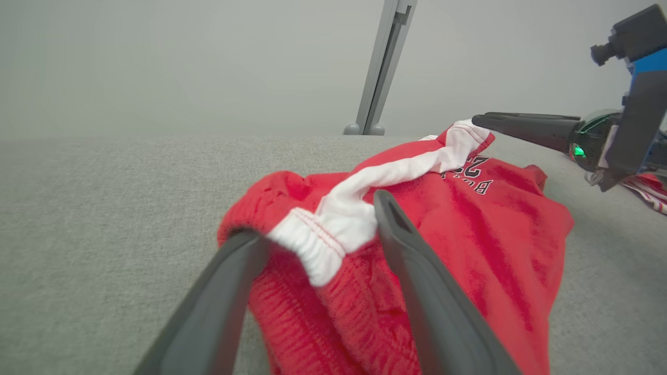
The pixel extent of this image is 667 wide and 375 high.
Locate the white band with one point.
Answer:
(322, 235)

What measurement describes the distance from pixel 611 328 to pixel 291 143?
0.31 metres

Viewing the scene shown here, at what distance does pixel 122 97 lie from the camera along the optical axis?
479 mm

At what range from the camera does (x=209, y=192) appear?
0.20 meters

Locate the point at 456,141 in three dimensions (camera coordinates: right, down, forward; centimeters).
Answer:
(13.0, -4.1, 26.8)

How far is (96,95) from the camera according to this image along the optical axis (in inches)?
18.24

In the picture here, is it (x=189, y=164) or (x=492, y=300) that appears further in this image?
(x=189, y=164)

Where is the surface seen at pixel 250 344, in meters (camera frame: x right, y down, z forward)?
(-0.041, 0.081, 0.125)

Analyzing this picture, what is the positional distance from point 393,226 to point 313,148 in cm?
22.2

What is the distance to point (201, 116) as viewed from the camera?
53.8cm

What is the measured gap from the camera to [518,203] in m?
0.22

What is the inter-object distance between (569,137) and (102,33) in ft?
2.14

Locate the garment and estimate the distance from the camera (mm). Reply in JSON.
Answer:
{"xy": [468, 235], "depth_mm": 187}

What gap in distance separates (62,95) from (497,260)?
70.9 centimetres

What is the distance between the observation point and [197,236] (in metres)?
0.17

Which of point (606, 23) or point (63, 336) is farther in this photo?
point (606, 23)

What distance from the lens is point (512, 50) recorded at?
0.61m

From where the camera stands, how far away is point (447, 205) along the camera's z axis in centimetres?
19.5

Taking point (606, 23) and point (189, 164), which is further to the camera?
point (606, 23)
